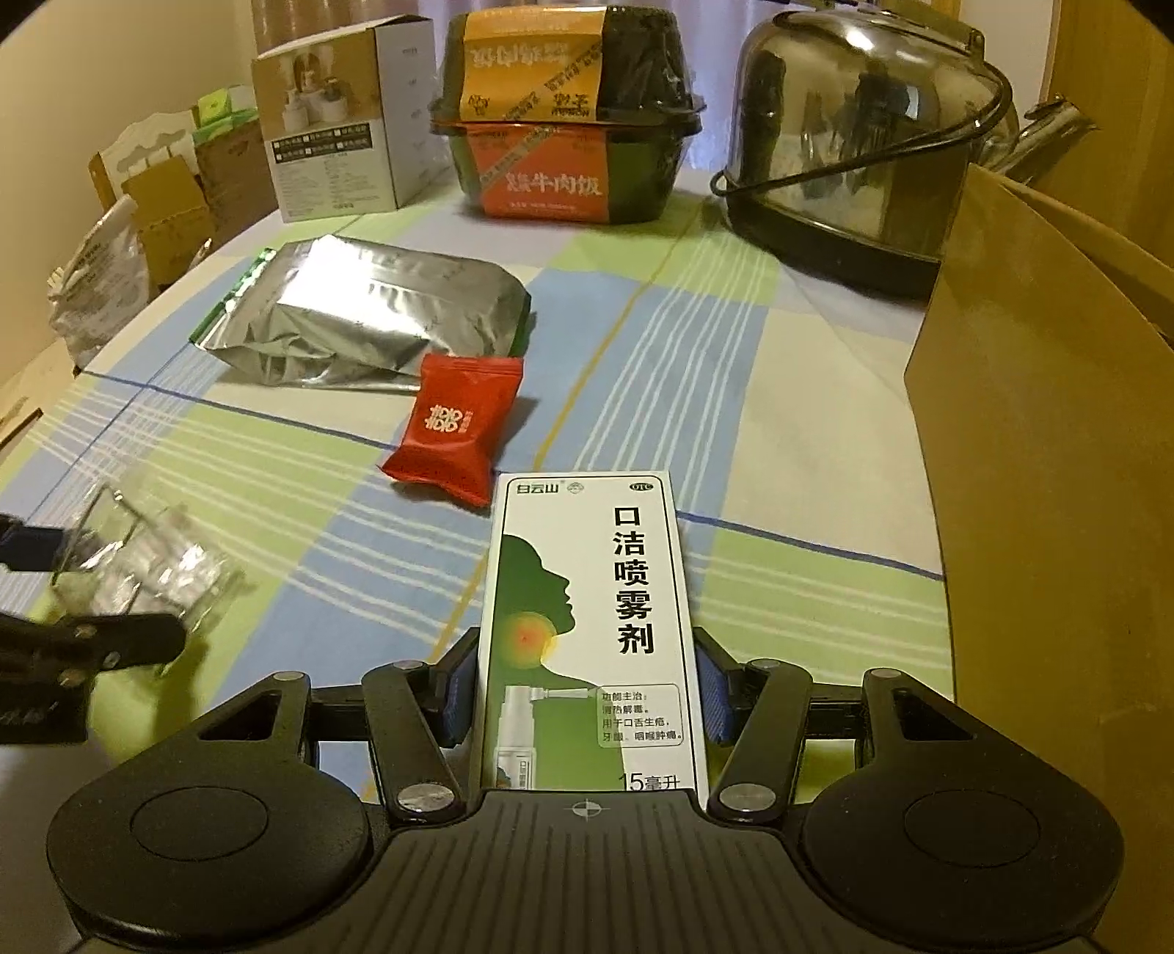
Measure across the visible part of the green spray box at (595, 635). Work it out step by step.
Physical span ≈ 5.0 cm
Edge pixels: (480, 635), (693, 635)
Span in pixels = 693 − 480 = 213 px
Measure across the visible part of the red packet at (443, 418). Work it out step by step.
Physical span ≈ 3.9 cm
Edge pixels: (411, 410), (502, 433)
Span in pixels = √((502 − 411)² + (433 − 410)²) = 94 px
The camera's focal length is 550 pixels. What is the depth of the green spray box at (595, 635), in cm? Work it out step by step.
Depth = focal length × physical span / span in pixels = 550 × 5.0 / 213 = 12.9 cm
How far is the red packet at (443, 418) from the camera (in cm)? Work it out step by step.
Depth = focal length × physical span / span in pixels = 550 × 3.9 / 94 = 22.8 cm
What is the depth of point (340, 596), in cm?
17.8
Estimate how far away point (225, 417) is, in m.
0.24
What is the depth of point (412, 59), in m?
0.34
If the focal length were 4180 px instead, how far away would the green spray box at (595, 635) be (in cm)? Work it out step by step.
Depth = focal length × physical span / span in pixels = 4180 × 5.0 / 213 = 98.1 cm
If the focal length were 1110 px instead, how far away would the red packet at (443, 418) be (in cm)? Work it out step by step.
Depth = focal length × physical span / span in pixels = 1110 × 3.9 / 94 = 46.1 cm
